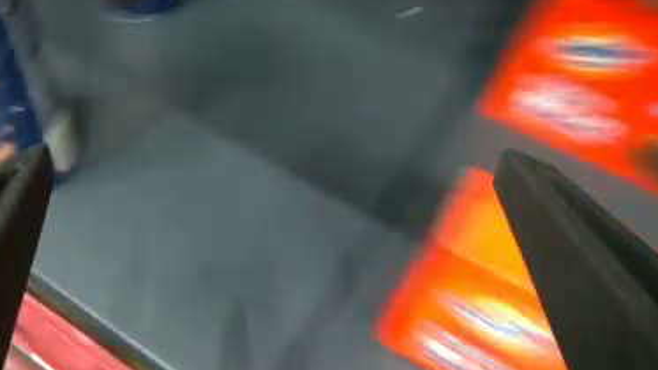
Q1. Tell me if the spot at (46, 108) is nearer to the camera than 50 cm.
A1. Yes.

Q2. Tell me if the spot at (113, 27) is nearer to the camera than 80 cm.
A2. Yes.

Q3. Tell me if the spot at (231, 39) is nearer to the camera than 60 cm.
A3. Yes.

